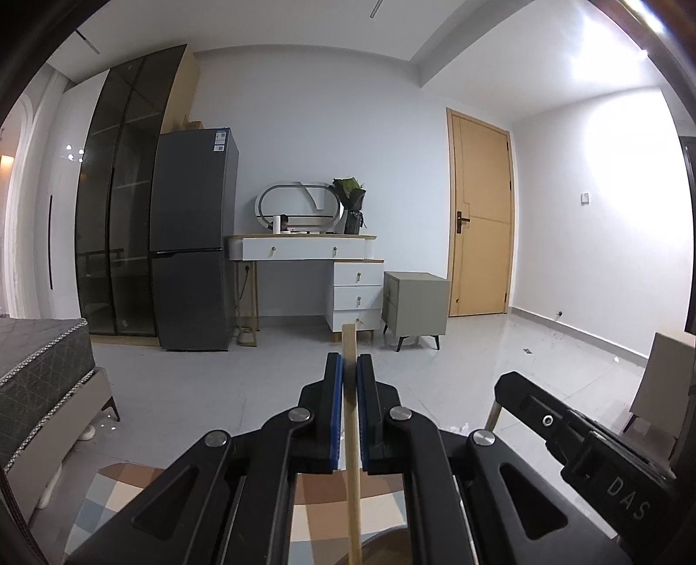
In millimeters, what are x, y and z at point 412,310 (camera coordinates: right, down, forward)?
(405, 85, 1634)

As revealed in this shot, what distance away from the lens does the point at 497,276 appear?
257.0 centimetres

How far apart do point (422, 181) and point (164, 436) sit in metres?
2.48

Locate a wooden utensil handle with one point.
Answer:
[351,435]

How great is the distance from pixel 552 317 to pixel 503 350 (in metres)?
1.04

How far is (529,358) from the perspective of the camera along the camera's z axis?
149.4cm

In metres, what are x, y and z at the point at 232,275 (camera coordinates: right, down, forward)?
(-0.784, -0.141, 1.713)

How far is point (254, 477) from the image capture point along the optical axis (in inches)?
1.74

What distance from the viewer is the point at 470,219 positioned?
2.34 meters

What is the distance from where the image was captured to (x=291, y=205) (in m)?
1.90

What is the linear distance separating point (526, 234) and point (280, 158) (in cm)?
254.7

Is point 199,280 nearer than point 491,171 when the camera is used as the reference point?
Yes

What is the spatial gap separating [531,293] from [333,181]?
229.5cm

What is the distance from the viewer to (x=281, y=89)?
167.2cm

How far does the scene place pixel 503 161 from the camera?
2.30m

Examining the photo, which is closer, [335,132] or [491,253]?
[335,132]

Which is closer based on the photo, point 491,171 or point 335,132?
point 335,132

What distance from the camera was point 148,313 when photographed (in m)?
1.45
